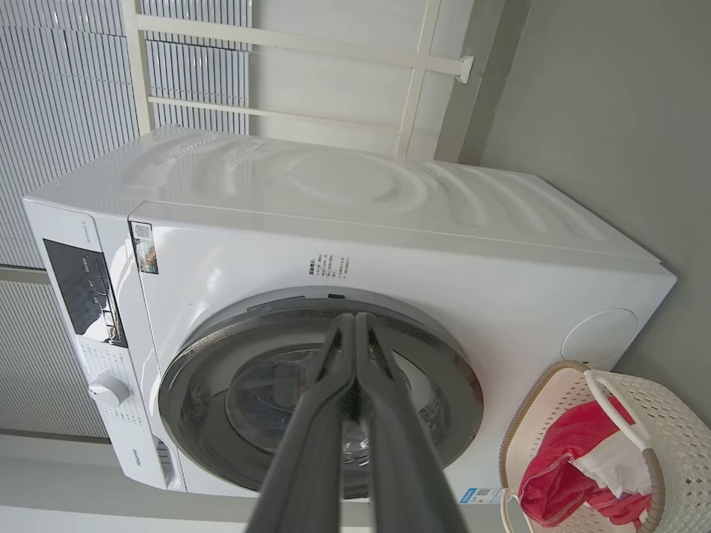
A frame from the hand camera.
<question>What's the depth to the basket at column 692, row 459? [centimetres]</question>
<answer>37.4 centimetres</answer>
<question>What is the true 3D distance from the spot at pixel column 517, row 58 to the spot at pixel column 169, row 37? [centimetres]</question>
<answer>109.5 centimetres</answer>
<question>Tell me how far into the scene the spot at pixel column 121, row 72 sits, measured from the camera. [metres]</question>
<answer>1.293 metres</answer>
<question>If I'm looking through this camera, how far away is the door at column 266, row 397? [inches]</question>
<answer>23.3 inches</answer>
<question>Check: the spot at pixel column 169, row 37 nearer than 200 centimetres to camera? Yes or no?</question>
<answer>Yes</answer>
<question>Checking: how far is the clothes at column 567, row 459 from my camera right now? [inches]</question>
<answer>18.3 inches</answer>
